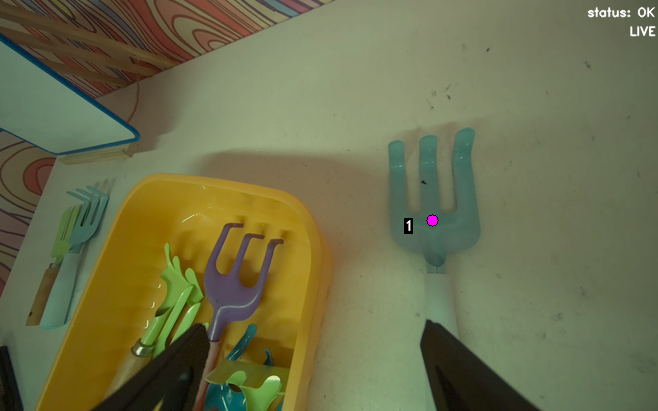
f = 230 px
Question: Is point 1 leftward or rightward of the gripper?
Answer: Right

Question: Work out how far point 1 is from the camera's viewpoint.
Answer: Approximately 19.1 cm

